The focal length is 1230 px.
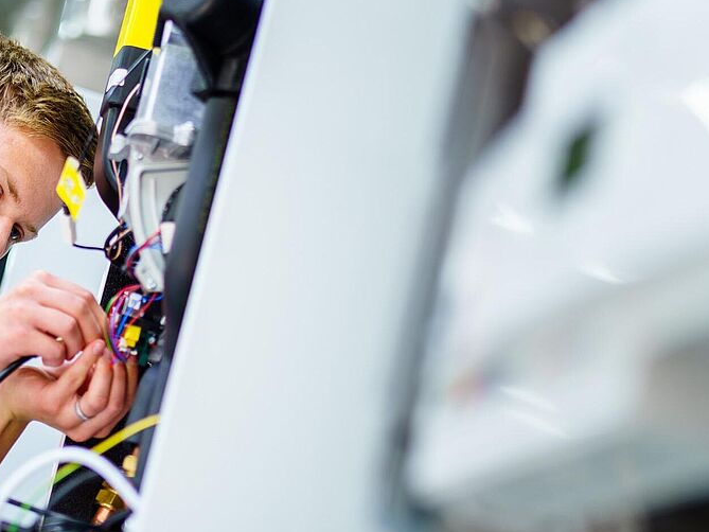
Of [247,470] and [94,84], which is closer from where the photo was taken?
[247,470]

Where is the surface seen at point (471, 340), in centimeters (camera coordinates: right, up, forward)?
(5, -3, 50)

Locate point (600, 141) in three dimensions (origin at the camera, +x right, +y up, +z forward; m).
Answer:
(0.09, 0.05, 0.46)

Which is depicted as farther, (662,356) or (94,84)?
(94,84)

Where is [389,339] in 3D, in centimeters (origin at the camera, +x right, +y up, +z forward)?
(2, -4, 67)

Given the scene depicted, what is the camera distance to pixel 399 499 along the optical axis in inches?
22.3

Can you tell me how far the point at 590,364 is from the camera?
44 centimetres

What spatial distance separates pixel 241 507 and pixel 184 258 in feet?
0.71

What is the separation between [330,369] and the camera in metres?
0.68

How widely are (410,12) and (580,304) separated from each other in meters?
0.36

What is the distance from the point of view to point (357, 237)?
696mm

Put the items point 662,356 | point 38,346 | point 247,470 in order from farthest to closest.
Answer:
point 38,346, point 247,470, point 662,356

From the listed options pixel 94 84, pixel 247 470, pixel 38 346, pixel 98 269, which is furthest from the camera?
pixel 94 84

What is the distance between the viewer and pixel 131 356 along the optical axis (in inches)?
39.6

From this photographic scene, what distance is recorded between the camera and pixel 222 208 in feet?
2.24

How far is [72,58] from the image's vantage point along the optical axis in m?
2.57

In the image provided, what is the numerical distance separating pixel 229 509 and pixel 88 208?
1.11m

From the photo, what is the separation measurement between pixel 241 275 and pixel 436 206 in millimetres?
123

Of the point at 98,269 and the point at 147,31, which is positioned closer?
the point at 147,31

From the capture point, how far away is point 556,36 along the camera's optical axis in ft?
1.80

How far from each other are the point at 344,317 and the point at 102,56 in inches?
78.4

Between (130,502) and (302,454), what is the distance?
3.9 inches

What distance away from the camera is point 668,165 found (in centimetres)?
41
